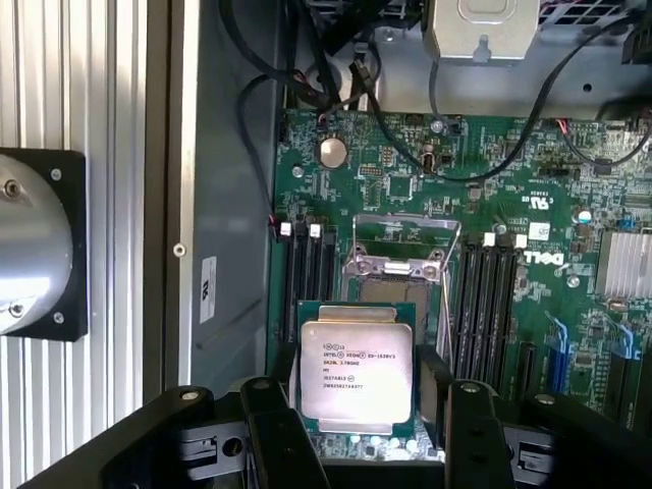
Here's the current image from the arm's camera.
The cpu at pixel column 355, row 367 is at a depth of 14.3 centimeters.
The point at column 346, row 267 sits 28.6 centimeters from the camera.
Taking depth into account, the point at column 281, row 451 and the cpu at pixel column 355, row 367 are 6.9 centimeters apart.
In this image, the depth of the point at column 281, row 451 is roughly 7.7 centimeters.
